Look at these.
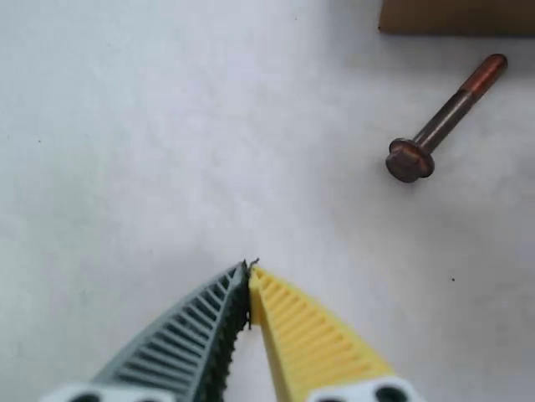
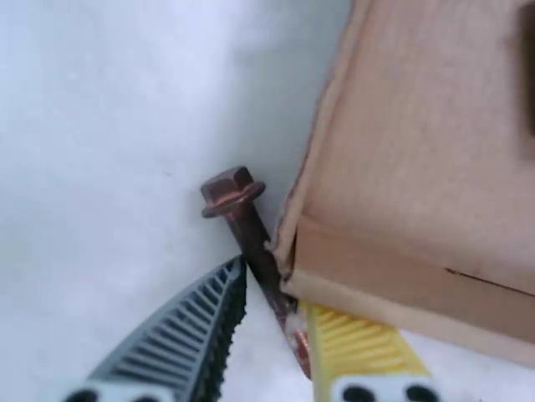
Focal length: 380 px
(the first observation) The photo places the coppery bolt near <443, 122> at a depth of 15 centimeters.
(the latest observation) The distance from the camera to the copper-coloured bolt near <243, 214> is 12 centimeters.
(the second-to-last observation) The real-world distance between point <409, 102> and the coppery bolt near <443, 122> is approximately 3 centimeters.
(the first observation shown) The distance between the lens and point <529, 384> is 13 centimeters.
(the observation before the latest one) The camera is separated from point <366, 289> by 15 centimeters.
